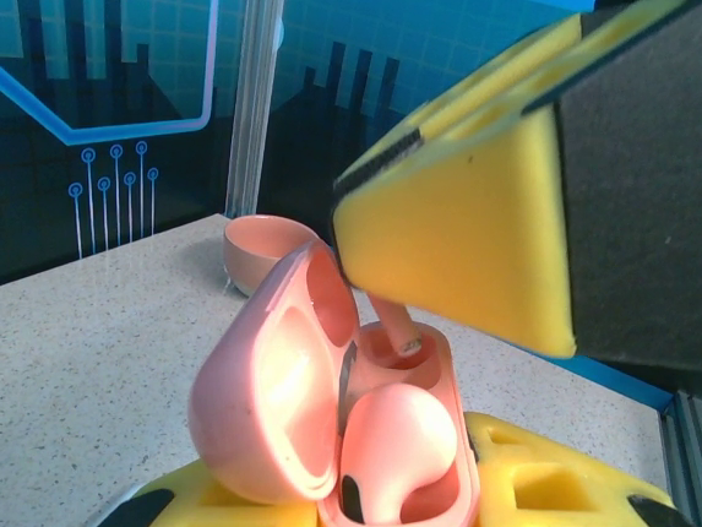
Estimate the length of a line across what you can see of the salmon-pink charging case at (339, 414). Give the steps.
True size ≈ 3.8 cm
Opposite edges: (229, 330), (475, 519)
Size in the image = √((475 − 229)² + (519 − 330)²) = 310 px
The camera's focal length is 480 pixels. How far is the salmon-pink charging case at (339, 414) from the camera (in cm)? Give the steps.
Distance = focal length × true size / size in the image = 480 × 3.8 / 310 = 5.9 cm
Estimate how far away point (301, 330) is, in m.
0.071
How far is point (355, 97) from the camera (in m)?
0.696
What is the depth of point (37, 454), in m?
0.352
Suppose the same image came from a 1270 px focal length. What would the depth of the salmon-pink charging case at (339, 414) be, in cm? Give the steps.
Distance = focal length × true size / size in the image = 1270 × 3.8 / 310 = 15.6 cm
